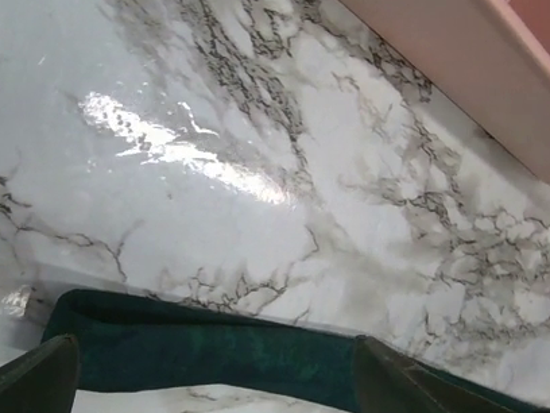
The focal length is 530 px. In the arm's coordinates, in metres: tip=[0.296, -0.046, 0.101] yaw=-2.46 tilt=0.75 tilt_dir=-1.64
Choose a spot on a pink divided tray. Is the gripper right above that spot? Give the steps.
Pink divided tray: at (483, 26)
Where the gripper would land: (103, 264)
Offset right in the picture ≈ 0.122 m
Offset up in the picture ≈ 0.090 m
Picture right, in the arm's axes = (cos(yaw), sin(yaw)) = (cos(-2.46), sin(-2.46)) = (-0.777, -0.630)
Picture up, in the arm's axes = (-sin(yaw), cos(yaw)) = (0.630, -0.777)
Move = offset right × picture right + offset up × picture up = 0.122 × (-0.777, -0.630) + 0.090 × (0.630, -0.777) = (-0.038, -0.147) m
New position = tip + move = (0.296, -0.046) + (-0.038, -0.147) = (0.258, -0.193) m
Length of the move = √((-0.038)² + (-0.147)²) = 0.152 m
Lined up (within 0.02 m)? 0.152 ≥ 0.02, so no
